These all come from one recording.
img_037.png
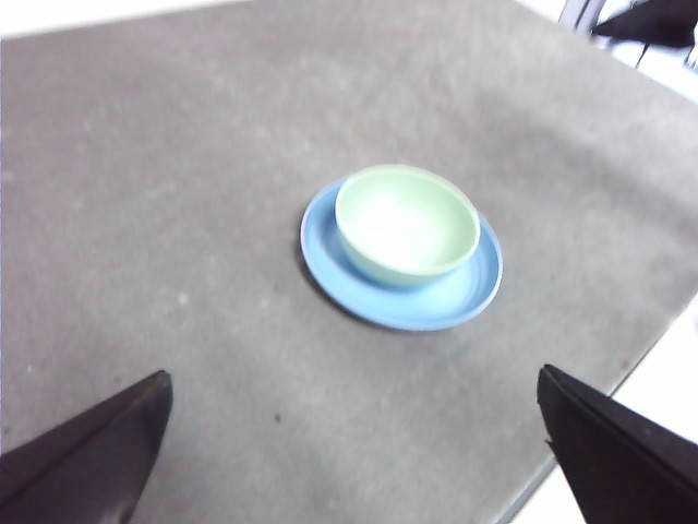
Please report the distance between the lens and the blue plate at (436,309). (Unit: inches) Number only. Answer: 18.0
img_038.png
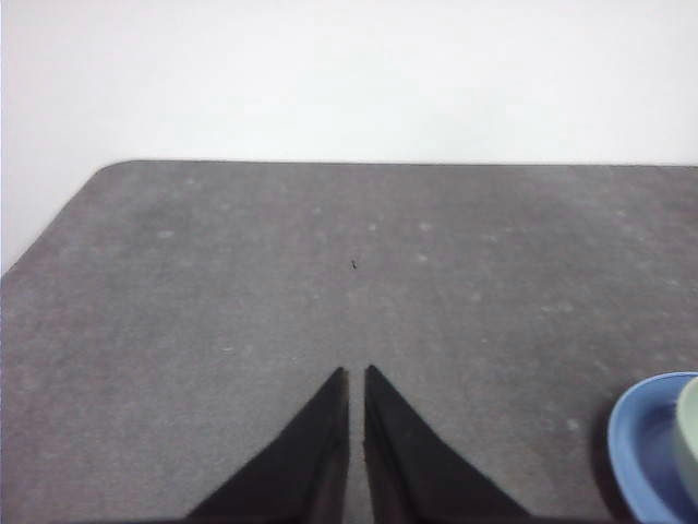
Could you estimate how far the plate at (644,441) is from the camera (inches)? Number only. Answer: 13.7
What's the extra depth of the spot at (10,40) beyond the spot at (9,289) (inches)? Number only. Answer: 6.2
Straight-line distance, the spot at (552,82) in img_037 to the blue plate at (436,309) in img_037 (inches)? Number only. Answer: 21.8
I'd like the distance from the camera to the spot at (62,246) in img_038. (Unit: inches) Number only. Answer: 20.9
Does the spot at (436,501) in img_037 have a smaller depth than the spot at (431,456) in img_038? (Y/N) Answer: N
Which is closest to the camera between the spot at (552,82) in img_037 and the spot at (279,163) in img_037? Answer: spot at (279,163) in img_037
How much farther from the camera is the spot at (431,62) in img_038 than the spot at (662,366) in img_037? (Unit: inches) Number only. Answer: 8.7
